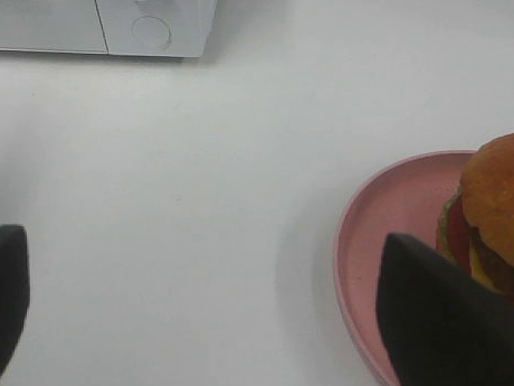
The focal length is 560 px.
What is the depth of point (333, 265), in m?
0.377
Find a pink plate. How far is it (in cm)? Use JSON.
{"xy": [403, 199], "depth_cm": 39.6}
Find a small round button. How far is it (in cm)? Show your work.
Location: (150, 30)
Endpoints: (132, 33), (170, 33)
Apparent size = 170 − 132 = 38 px
True size ≈ 3.5 cm
Distance from the camera = focal length × true size ÷ apparent size = 560 × 3.5 ÷ 38 = 51.6 cm
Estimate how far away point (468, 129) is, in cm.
44.9
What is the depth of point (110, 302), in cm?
37.9
